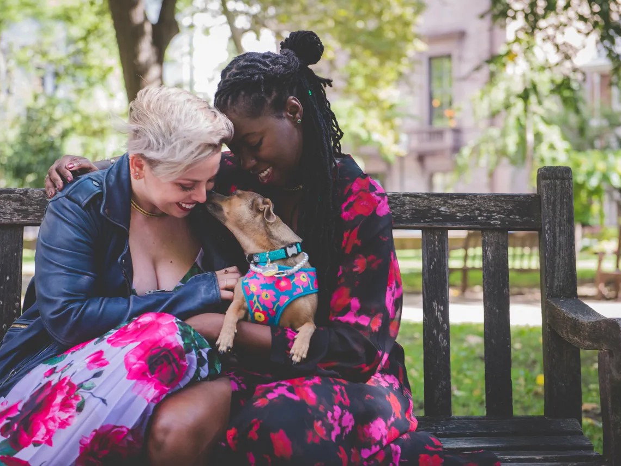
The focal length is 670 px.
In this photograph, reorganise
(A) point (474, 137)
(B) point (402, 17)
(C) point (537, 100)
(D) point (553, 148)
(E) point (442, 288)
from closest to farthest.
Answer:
(E) point (442, 288), (C) point (537, 100), (B) point (402, 17), (D) point (553, 148), (A) point (474, 137)

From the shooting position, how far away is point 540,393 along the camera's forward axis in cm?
537

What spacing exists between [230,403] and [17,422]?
0.68 metres

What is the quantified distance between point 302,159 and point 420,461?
1.26m

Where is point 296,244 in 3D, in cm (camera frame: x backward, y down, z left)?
(-268, 4, 5)

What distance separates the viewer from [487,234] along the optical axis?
10.2 ft

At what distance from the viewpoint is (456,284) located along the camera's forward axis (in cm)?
1357

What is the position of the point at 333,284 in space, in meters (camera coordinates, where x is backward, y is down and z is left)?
(-2.70, 0.21, -0.09)

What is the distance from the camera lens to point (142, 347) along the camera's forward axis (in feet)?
6.87

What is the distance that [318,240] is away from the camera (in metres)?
2.71

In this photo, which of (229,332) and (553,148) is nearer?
(229,332)

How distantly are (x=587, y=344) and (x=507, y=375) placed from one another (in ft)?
2.05

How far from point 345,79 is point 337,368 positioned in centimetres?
1246

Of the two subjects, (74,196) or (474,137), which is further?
(474,137)

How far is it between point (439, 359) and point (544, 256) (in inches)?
26.6

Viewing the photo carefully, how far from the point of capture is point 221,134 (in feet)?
7.96

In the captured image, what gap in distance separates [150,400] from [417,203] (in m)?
1.60

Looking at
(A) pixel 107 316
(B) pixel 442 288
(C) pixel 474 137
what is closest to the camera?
(A) pixel 107 316

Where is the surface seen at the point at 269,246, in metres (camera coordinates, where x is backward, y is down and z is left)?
(-2.72, 0.06, 0.17)

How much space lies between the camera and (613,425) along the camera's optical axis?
8.06 feet

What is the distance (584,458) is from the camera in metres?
2.56

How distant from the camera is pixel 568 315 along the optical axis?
269cm

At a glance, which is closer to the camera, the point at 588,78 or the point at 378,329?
the point at 378,329
